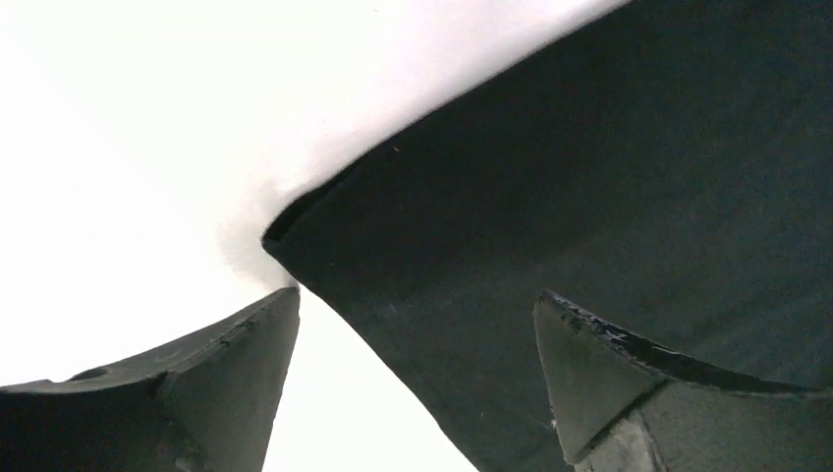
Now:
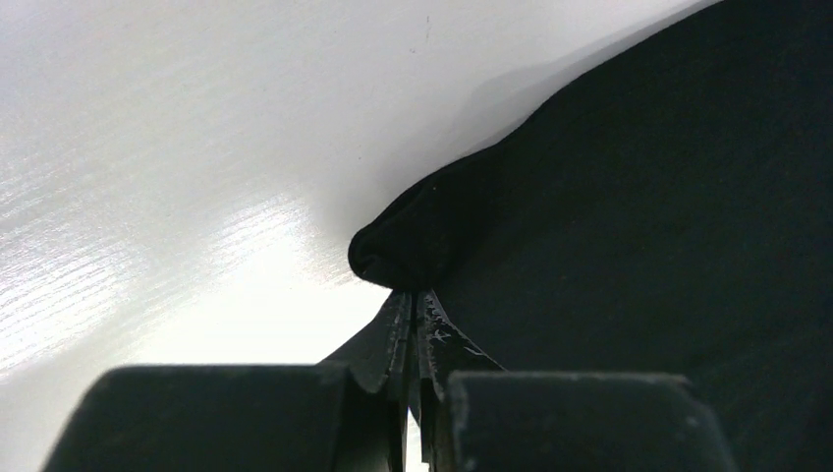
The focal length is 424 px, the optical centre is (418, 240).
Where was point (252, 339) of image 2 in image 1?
hidden
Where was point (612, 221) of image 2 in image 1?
[610, 188]
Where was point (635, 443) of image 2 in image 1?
on the gripper
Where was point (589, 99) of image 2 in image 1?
[584, 52]
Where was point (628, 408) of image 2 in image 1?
on the gripper
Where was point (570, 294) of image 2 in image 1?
[565, 267]
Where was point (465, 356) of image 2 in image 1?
on the gripper
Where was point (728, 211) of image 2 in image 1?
[735, 172]
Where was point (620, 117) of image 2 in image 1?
[618, 71]
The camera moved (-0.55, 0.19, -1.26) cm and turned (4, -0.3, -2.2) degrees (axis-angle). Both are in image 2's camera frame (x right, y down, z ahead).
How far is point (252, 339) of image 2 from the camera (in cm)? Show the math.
In image 1: hidden, so can't triangulate
Depth: about 16.3 cm
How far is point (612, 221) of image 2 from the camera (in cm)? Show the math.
In image 1: (610, 188)
Lens distortion: small
Without the rotation = (610, 188) rotated by (-4, 0.3, 2.2) degrees = (613, 225)
Parallax in y = 225 - 221 = 4 px, too small to triangulate
Depth: about 16.5 cm
